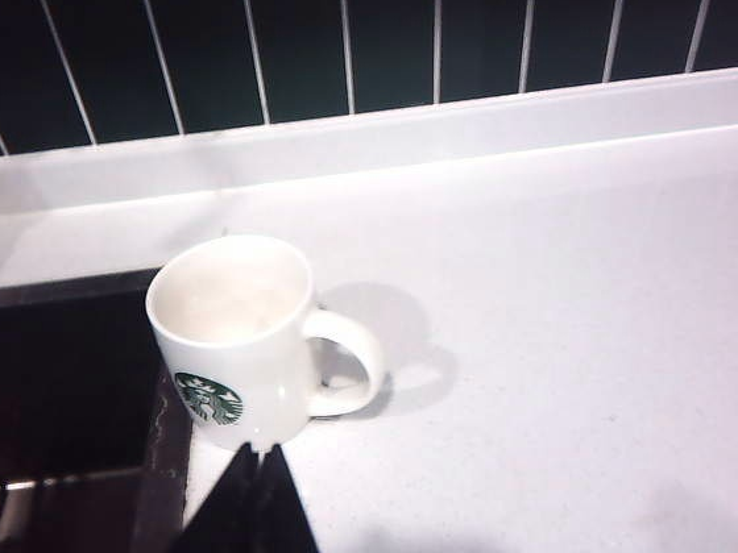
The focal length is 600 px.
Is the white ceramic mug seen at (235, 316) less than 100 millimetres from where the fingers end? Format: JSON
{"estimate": false}

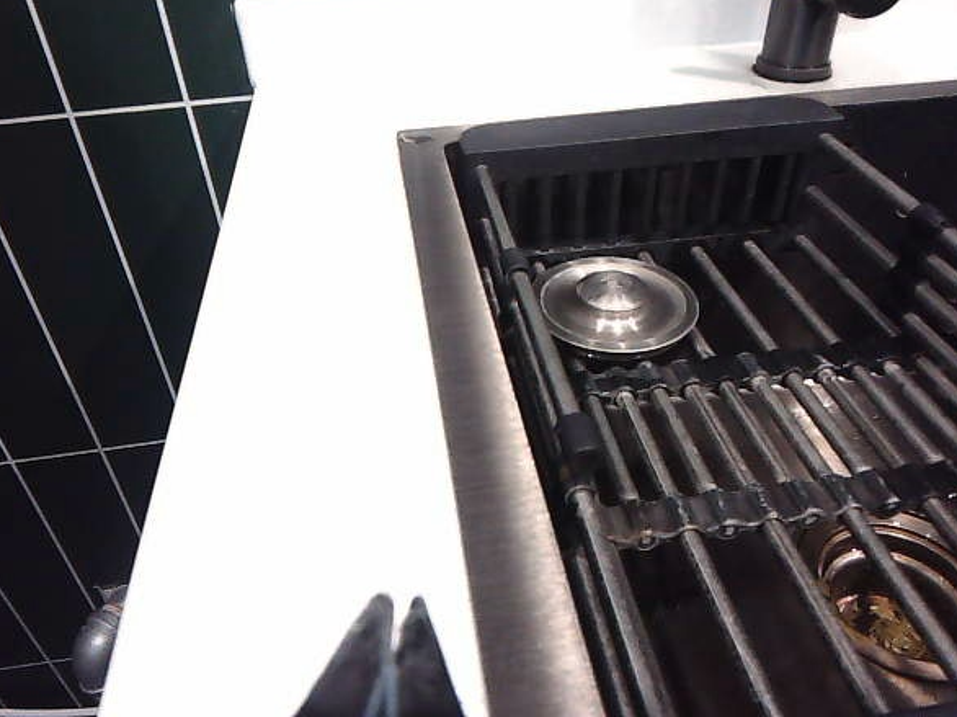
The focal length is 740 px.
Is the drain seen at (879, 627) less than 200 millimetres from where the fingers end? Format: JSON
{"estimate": false}

